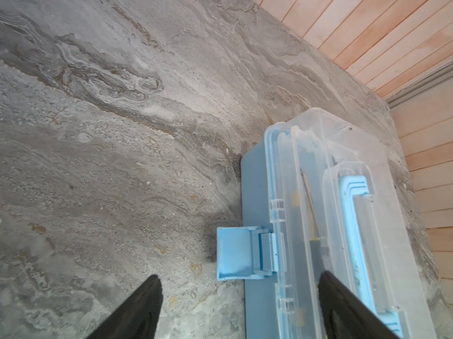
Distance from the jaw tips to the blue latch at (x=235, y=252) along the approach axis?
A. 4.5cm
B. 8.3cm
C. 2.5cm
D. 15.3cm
B. 8.3cm
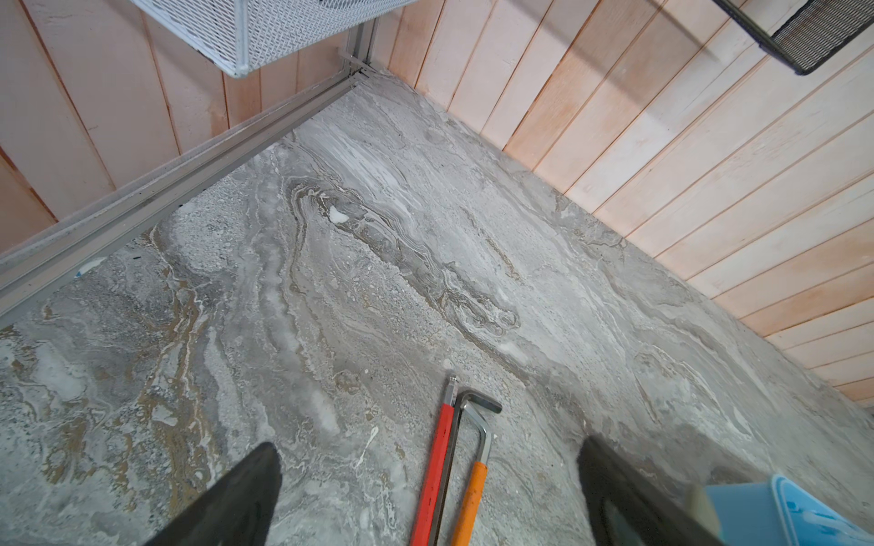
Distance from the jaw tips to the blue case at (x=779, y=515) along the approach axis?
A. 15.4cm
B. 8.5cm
B. 8.5cm
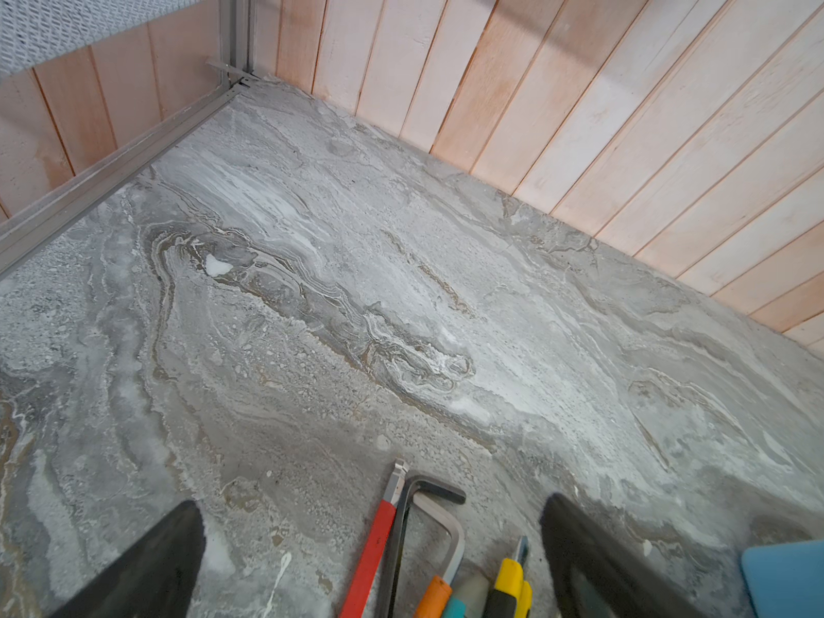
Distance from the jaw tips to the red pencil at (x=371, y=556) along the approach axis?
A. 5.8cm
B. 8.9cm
A. 5.8cm
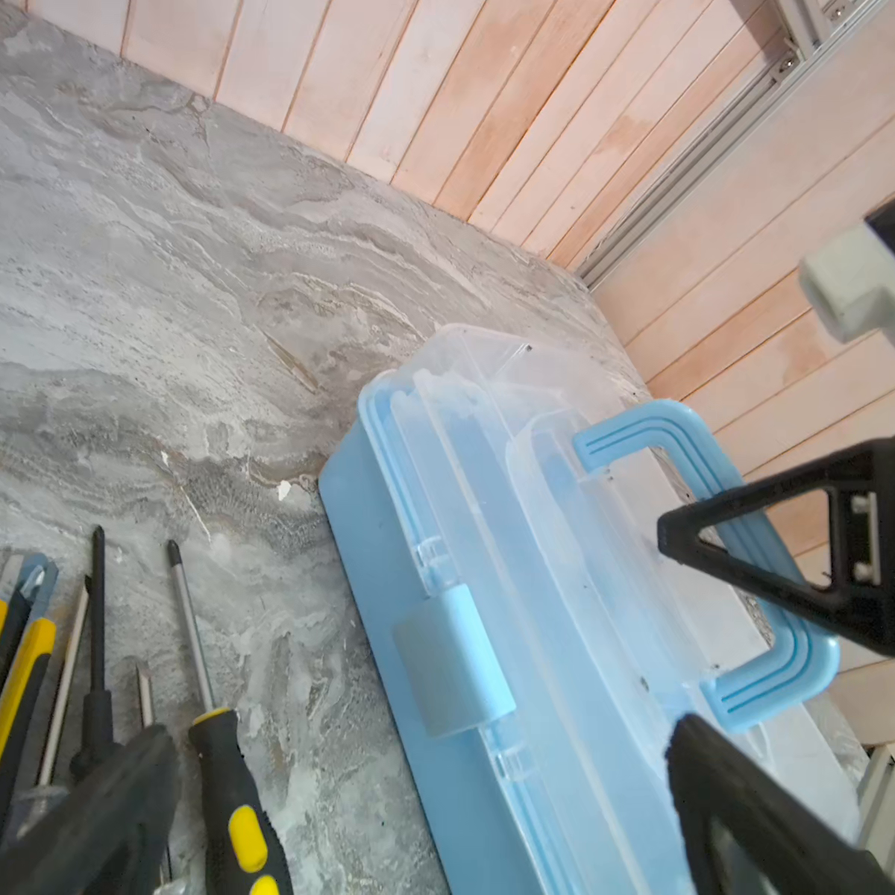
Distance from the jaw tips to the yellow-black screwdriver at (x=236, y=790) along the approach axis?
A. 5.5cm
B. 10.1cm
A. 5.5cm
